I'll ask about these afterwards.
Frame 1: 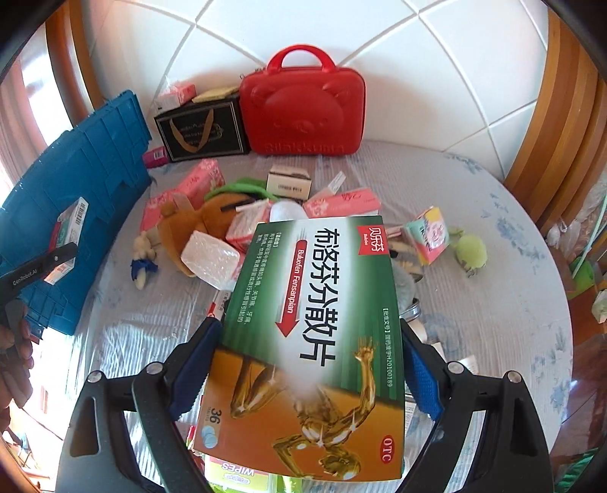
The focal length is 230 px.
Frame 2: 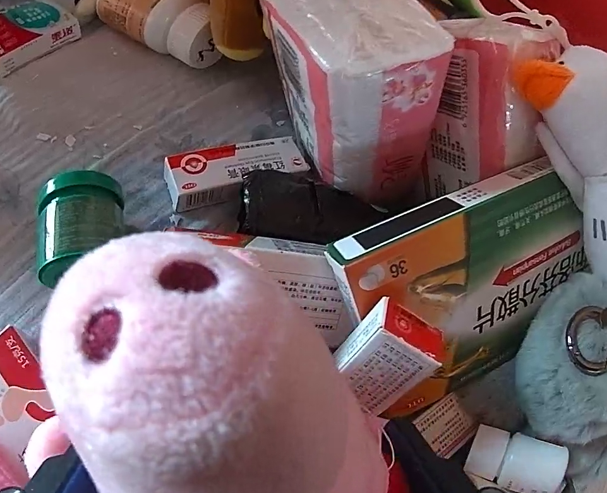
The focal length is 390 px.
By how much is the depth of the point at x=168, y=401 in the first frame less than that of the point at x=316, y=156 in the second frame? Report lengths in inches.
5.4 in

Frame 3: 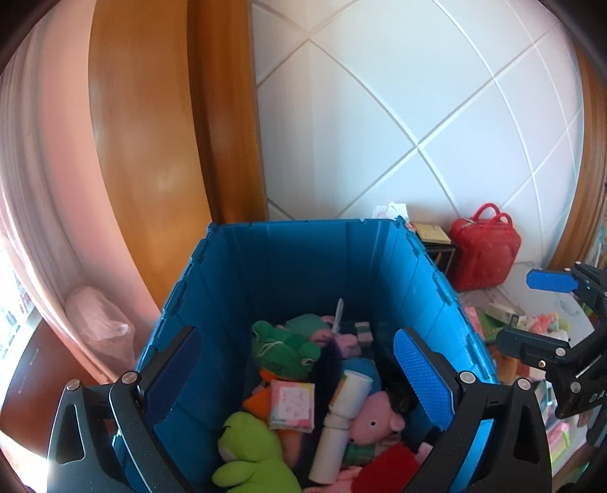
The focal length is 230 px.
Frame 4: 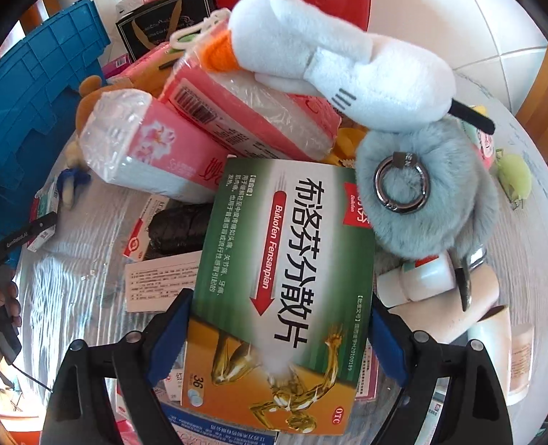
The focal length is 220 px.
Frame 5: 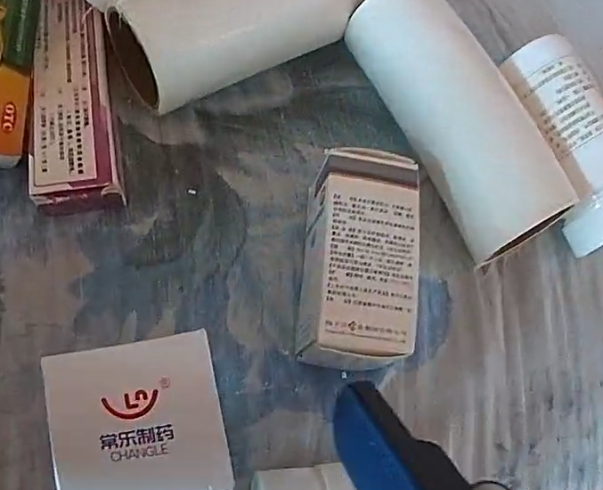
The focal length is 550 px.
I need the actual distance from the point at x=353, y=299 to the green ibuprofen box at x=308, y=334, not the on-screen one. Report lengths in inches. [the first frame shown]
1.1 in

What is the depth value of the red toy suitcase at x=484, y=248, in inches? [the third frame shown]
21.6 in

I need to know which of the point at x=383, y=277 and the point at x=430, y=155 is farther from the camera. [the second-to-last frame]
The point at x=383, y=277

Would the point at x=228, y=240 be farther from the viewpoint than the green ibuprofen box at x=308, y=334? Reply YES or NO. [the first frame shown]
YES

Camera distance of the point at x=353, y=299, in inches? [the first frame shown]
4.2 in

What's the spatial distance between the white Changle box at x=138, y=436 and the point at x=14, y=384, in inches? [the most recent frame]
3.0 in

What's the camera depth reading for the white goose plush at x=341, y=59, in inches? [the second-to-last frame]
2.7 in

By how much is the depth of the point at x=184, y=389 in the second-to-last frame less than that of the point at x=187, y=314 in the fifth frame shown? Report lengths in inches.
3.8 in

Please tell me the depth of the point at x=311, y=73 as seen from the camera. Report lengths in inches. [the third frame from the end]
17.6 in

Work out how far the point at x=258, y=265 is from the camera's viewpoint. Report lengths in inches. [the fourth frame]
3.9 in

